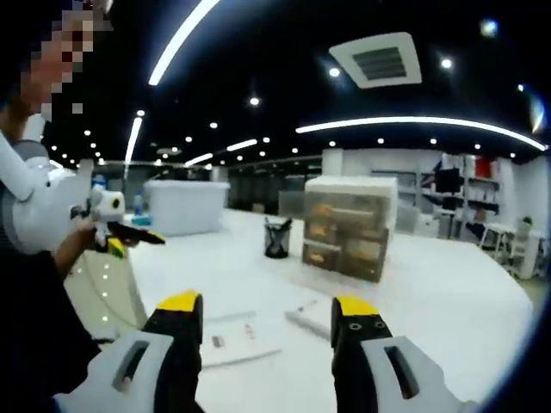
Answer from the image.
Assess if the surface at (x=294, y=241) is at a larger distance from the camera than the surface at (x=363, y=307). yep
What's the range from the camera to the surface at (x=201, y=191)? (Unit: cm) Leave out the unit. 79.9
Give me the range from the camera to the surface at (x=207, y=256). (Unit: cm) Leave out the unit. 53.6
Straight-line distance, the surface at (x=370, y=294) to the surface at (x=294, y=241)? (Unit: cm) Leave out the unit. 47.4
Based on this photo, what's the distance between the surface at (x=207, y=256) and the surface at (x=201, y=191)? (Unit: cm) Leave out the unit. 37.5
